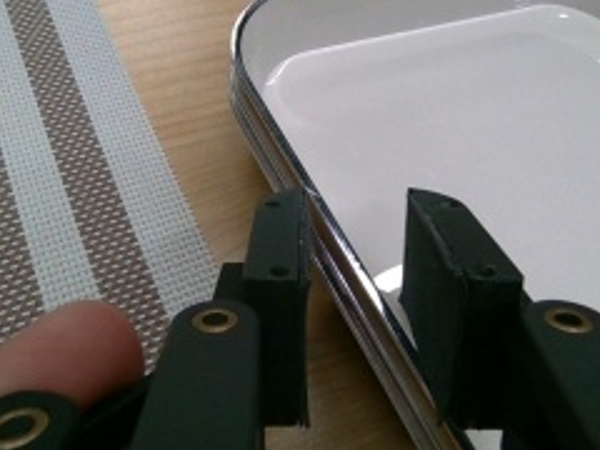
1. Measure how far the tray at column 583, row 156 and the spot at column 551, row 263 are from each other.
4.7cm
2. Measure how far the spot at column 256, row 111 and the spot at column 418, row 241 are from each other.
4.1cm
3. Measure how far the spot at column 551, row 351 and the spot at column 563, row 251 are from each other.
8.1cm
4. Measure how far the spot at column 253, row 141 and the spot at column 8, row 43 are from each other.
9.1cm
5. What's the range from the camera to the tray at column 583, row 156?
15.7cm
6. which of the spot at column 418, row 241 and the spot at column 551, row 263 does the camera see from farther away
The spot at column 551, row 263
